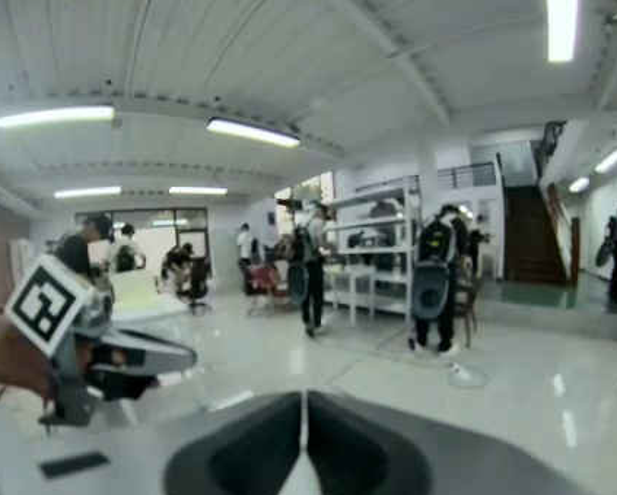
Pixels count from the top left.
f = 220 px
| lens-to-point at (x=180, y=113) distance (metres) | 2.16 |
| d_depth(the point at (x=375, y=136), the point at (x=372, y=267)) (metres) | 0.47 |
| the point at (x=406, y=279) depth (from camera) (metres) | 2.72 |
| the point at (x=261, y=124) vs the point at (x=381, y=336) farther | point at (x=261, y=124) |
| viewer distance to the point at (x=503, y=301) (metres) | 2.34 |
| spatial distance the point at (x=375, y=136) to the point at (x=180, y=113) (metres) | 2.93 |
